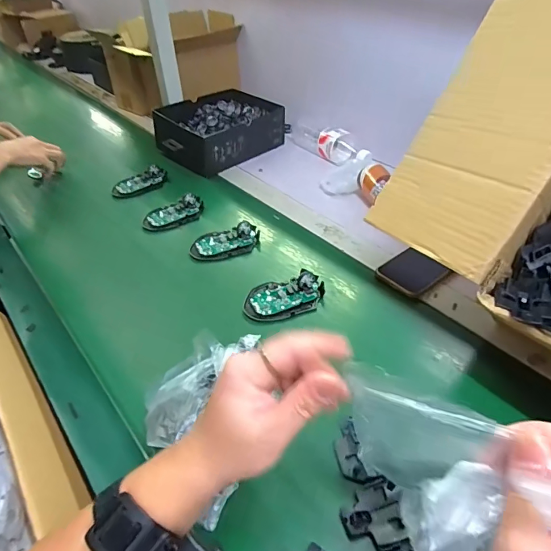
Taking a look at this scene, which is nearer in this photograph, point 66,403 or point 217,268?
point 66,403

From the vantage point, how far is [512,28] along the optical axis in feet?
1.427

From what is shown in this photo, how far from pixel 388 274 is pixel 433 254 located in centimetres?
17.2

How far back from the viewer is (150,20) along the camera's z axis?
0.825m

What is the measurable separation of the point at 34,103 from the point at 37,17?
1.080ft

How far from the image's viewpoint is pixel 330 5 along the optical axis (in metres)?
0.820

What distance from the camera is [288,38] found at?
0.924 meters

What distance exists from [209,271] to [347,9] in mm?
575

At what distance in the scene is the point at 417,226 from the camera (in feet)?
1.528

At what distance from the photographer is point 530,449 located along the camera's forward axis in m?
0.234

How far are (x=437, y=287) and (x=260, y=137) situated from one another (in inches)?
20.32

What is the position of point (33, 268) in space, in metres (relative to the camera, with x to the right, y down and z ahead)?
(-0.381, -0.011, 0.659)

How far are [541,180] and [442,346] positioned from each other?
24.4cm

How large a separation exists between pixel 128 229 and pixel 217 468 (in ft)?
1.810

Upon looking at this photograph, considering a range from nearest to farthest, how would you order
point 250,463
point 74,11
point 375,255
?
point 250,463
point 375,255
point 74,11

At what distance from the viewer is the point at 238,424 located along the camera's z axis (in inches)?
11.07

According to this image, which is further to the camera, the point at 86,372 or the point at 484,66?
the point at 86,372

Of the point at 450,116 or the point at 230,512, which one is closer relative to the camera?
the point at 230,512

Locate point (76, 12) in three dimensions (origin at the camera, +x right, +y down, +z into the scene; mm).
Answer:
(-889, -1173, 1871)

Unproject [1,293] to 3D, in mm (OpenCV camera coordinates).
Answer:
(-394, 27, 603)

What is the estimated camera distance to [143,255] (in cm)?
68.2

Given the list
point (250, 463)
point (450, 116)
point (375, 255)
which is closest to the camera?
point (250, 463)

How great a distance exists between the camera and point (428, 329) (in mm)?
562
